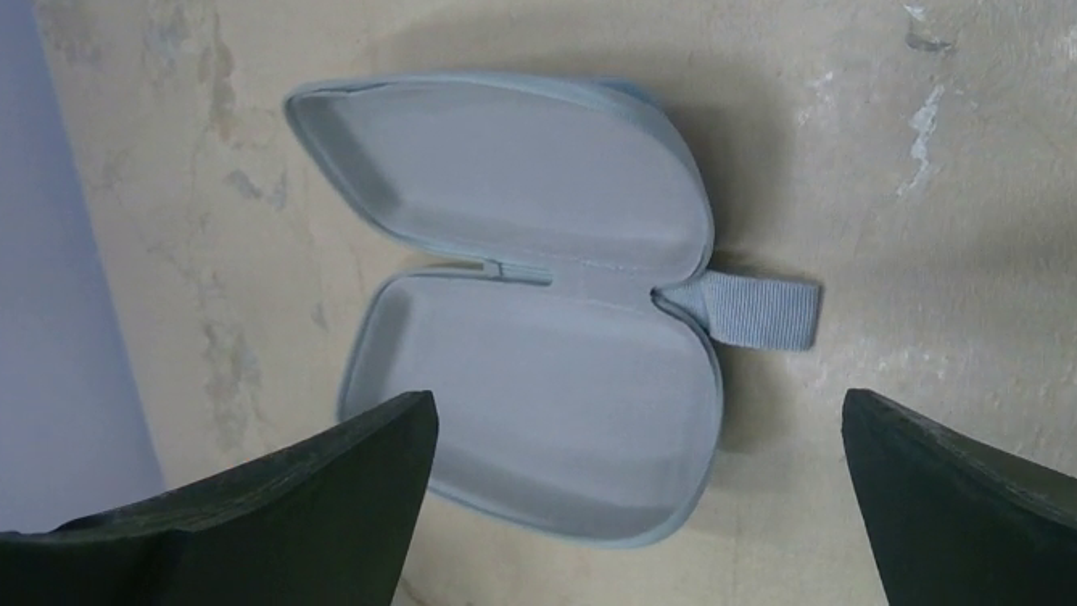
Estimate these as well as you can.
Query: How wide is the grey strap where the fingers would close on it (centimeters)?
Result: About 2.2 cm
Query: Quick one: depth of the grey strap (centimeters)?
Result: About 21.6 cm
